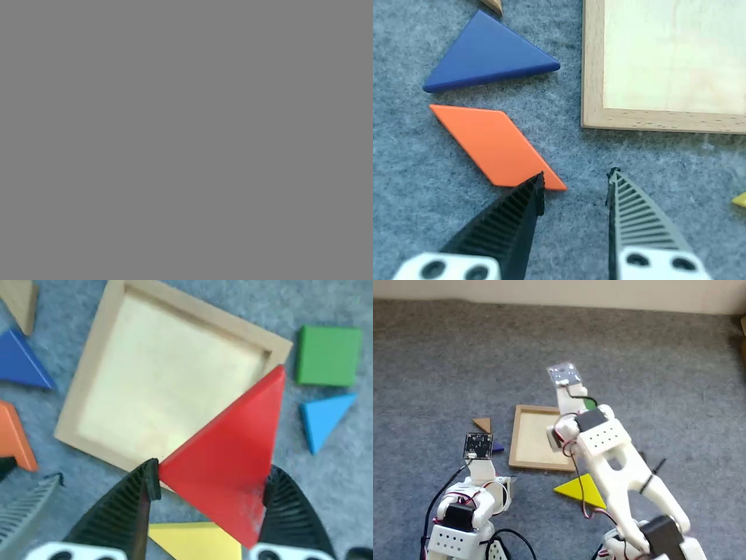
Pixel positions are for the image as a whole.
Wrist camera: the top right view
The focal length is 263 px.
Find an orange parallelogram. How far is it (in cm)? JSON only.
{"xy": [496, 143], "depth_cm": 12.2}
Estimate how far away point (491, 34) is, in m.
0.125
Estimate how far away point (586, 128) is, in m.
0.135
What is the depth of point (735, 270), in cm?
13.6
